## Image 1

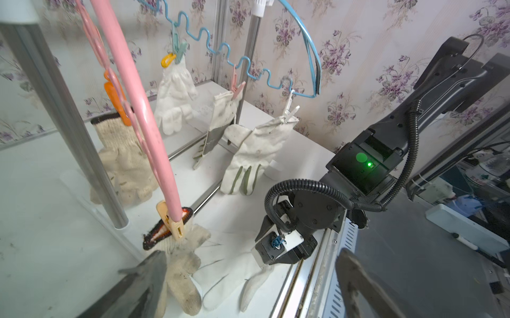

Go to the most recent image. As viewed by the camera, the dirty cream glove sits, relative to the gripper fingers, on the left.
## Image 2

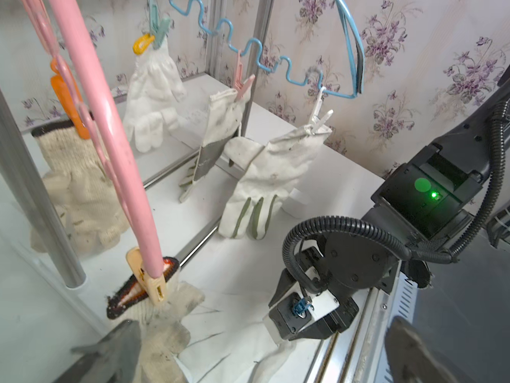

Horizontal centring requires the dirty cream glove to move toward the right.
